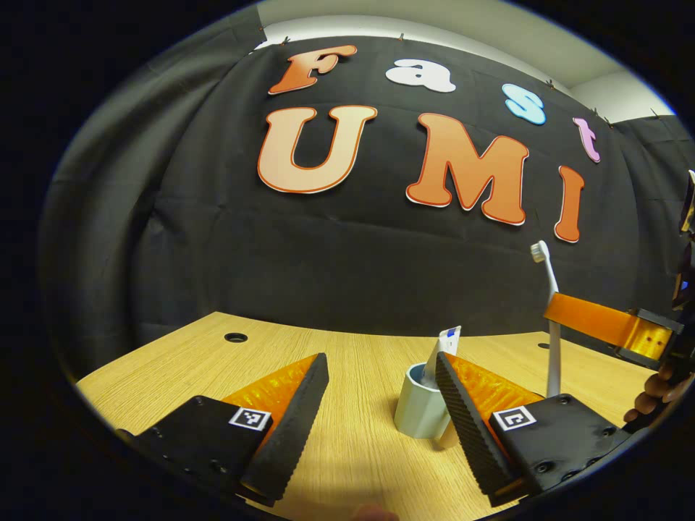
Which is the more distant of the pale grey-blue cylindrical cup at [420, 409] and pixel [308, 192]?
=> pixel [308, 192]
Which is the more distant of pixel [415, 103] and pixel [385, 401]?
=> pixel [415, 103]
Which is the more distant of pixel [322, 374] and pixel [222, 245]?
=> pixel [222, 245]
